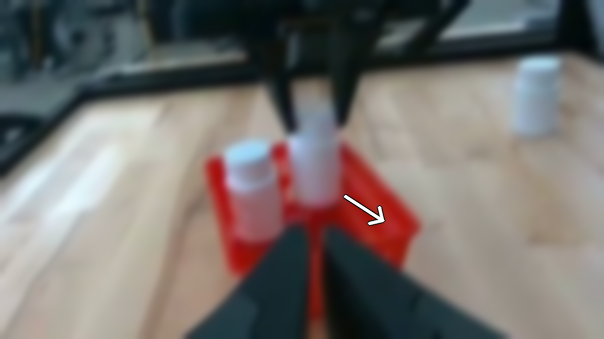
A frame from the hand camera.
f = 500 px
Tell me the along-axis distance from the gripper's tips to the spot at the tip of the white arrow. 20.3 centimeters.
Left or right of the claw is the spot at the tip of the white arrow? Right.
